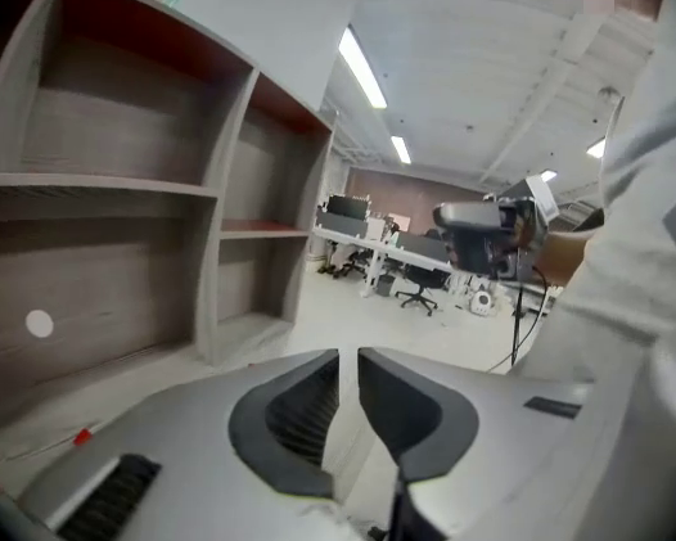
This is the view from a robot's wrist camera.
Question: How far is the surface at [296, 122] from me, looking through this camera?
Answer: Roughly 38cm.

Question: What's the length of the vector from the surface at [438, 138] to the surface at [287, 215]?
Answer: Roughly 346cm.

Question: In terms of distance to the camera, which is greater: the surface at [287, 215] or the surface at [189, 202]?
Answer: The surface at [287, 215].

